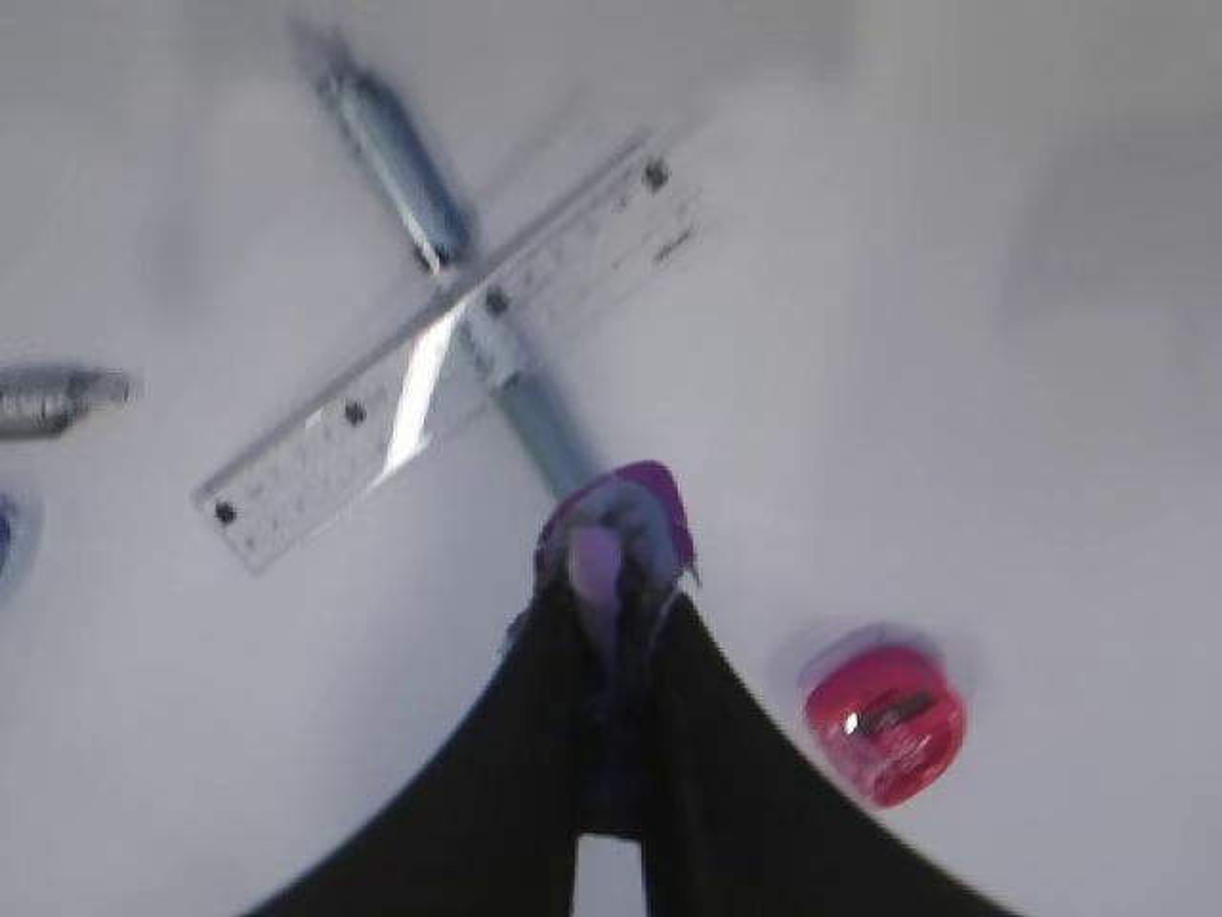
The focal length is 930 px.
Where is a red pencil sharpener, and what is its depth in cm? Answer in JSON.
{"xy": [888, 717], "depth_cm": 26.5}
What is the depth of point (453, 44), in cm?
23.4
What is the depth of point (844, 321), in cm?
25.1
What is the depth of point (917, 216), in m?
0.24
